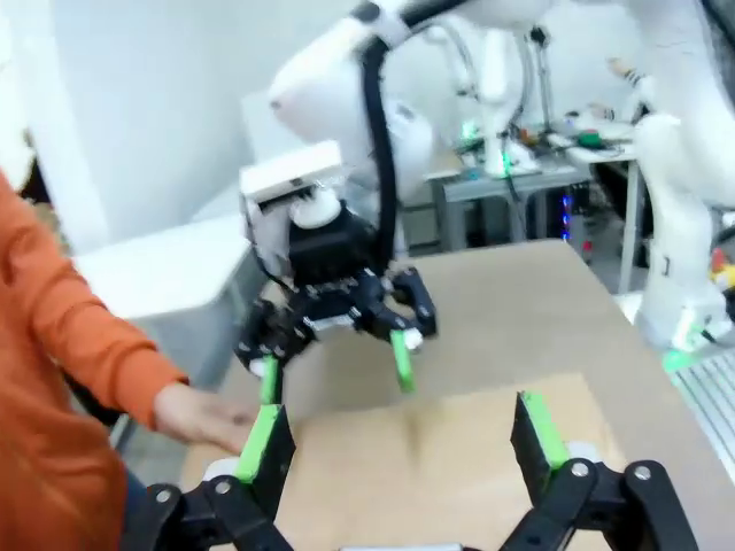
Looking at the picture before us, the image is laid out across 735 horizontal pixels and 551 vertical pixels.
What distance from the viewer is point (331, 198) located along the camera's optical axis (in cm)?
33.1

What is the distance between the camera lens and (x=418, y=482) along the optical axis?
0.27 metres

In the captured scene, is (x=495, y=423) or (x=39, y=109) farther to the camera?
(x=39, y=109)

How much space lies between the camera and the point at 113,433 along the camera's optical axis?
5.440 feet

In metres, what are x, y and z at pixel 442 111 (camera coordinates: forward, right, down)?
(2.580, 0.497, -1.125)

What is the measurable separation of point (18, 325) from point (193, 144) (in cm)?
212.0

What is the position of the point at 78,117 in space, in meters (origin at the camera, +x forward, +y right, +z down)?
(1.285, -1.149, -0.653)

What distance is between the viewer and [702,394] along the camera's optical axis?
1.618 ft

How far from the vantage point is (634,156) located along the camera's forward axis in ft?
4.43

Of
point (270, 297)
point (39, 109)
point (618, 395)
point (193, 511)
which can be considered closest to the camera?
point (193, 511)

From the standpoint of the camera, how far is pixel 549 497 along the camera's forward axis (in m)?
0.08

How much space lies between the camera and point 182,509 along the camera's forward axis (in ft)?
0.29

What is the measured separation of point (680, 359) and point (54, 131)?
2.08 meters

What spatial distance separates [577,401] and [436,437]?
12.0cm

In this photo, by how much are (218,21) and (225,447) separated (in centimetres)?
293.2

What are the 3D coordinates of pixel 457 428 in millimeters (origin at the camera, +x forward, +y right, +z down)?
(309, 71, 116)

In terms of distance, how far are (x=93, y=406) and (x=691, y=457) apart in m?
2.22

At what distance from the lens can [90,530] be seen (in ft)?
1.08

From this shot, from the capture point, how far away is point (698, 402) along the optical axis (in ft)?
1.59

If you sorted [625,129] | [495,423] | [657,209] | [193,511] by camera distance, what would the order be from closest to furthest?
1. [193,511]
2. [495,423]
3. [657,209]
4. [625,129]

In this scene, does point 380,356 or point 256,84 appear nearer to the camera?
point 380,356

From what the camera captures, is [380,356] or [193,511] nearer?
[193,511]

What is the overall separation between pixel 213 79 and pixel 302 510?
279.1cm
